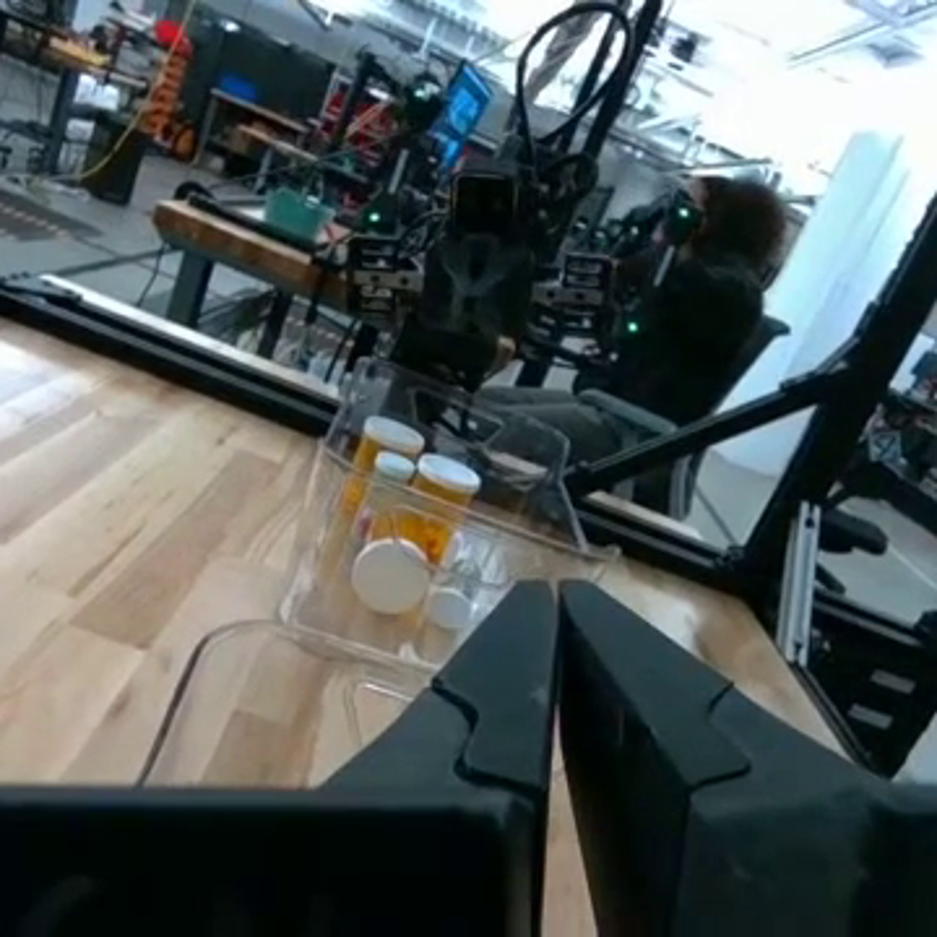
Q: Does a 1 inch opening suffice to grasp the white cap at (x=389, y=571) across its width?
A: no
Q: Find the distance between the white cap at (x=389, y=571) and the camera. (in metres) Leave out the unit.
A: 0.50
